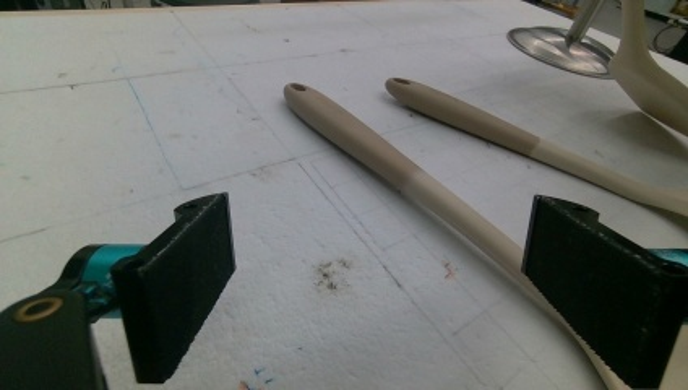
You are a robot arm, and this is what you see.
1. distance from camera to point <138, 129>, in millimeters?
About 204 mm from the camera.
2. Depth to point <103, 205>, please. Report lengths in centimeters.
Close to 15.9 cm.
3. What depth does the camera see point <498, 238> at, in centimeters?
16.1 cm.
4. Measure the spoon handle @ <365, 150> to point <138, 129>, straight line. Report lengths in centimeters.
Around 13.3 cm.
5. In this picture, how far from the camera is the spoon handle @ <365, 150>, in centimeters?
That's 19.9 cm.
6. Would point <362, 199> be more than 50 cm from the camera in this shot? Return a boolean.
false
